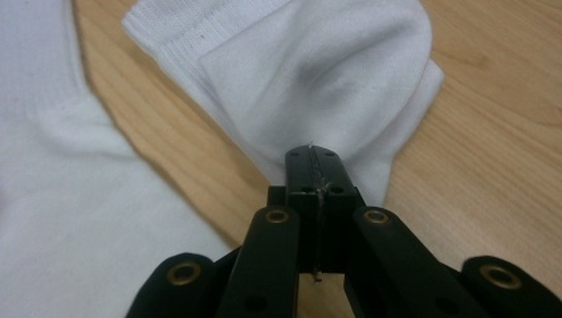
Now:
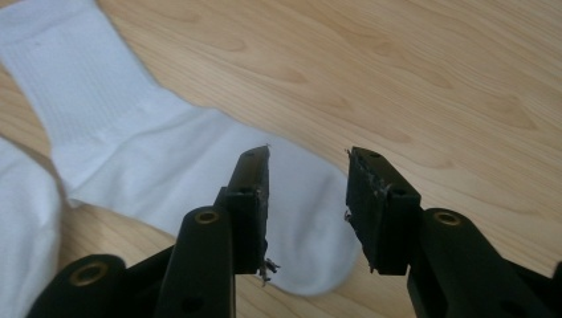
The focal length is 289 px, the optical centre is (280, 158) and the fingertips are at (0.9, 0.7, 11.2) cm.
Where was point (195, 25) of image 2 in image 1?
[482, 72]
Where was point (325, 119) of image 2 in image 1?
out of view
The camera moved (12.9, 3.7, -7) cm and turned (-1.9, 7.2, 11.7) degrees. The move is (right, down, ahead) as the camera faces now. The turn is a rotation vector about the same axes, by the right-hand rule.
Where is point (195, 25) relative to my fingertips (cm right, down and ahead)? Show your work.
Same point in image 1: (482, 72)
Lens distortion: small
Without the rotation = (482, 72) rotated by (1.9, -7.2, -11.7) degrees = (414, 35)
Shift in x = 414 − 195 = 219 px
Pixels from centre = 414 − 280 = 134 px
Depth = (focal length × move right − pixels from centre × move ahead) / shift = (289 × 12.9 − 134 × (-7)) / 219 = (3728.1 − (-938)) / 219 = 4666.1 / 219 = 21.3 cm
Right of the camera = (x − centre x) × depth / focal length = (195 − 280) × 21.3 / 289 = -6.3 cm
Down from the camera = (y − centre y) × depth / focal length = (25 − 158) × 21.3 / 289 = -9.8 cm
Offset = (right, down, depth) − fingertips = (-6.3, -9.8, 21.3) − (0.9, 0.7, 11.2) = (-7.2, -10.5, 10.1) cm
Is that point where the fingertips would close? no
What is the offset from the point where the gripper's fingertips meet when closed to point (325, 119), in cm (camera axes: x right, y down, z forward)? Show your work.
Same point in image 1: out of view, so can't triangulate
Depth by eye ≈ 20.1 cm
Right of the camera = (x − centre x) × depth / focal length = (325 − 280) × 20.1 / 289 = 3.1 cm
Down from the camera = (y − centre y) × depth / focal length = (119 − 158) × 20.1 / 289 = -2.7 cm
Offset = (right, down, depth) − fingertips = (3.1, -2.7, 20.1) − (0.9, 0.7, 11.2) = (2.2, -3.4, 8.9) cm
Is that point where the fingertips would close? no
